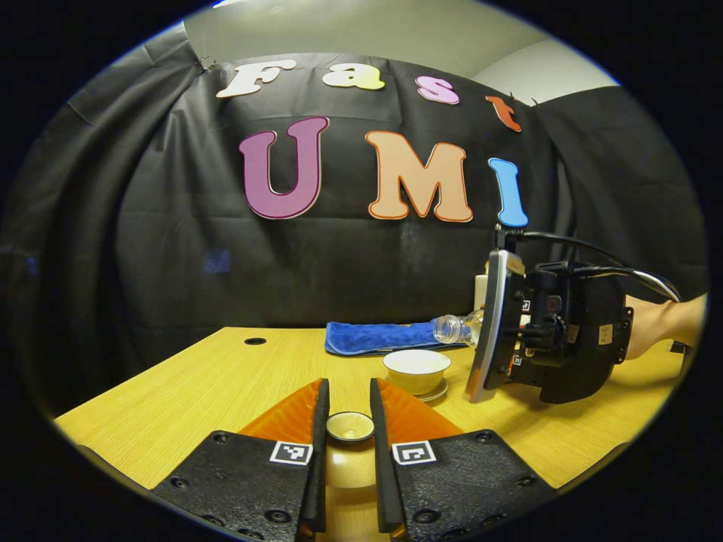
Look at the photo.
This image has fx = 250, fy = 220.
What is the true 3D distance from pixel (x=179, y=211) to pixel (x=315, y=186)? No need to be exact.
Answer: 406 mm
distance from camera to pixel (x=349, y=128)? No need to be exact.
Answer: 588 mm
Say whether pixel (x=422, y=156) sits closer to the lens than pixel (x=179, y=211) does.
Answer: no
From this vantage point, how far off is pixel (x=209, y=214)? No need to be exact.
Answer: 565 mm
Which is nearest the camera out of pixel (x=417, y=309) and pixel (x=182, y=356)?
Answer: pixel (x=182, y=356)
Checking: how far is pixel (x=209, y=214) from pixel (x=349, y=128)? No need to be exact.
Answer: 489 mm
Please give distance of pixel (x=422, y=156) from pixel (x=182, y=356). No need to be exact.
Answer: 816 mm
